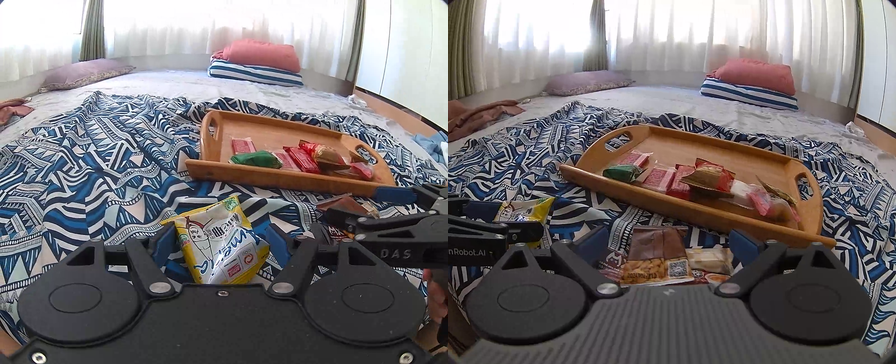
> Please report the distance between the lens and pixel (323, 42). I need it in centimeters. Just the number.
136.2
> I'm checking: the yellow foil snack pouch at (221, 244) further than 10 cm from the camera?
Yes.
> Report the depth value at pixel (162, 121). I need it in centimeters. Just the number.
35.0
